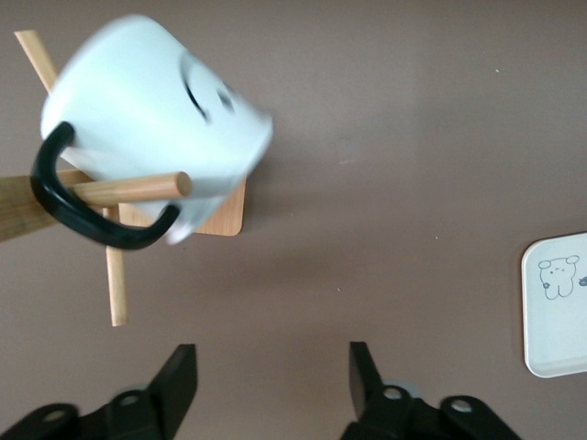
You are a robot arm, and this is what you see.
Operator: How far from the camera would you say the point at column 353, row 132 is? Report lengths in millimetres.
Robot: Approx. 453 mm
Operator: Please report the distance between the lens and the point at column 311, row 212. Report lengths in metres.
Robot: Approx. 0.471 m
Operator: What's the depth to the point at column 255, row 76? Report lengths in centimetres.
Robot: Approx. 43.3 cm
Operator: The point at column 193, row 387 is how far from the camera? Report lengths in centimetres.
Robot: Approx. 16.0 cm
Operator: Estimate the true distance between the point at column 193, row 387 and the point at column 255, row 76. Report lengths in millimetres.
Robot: Approx. 374 mm
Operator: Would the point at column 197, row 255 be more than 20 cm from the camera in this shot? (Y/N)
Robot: Y
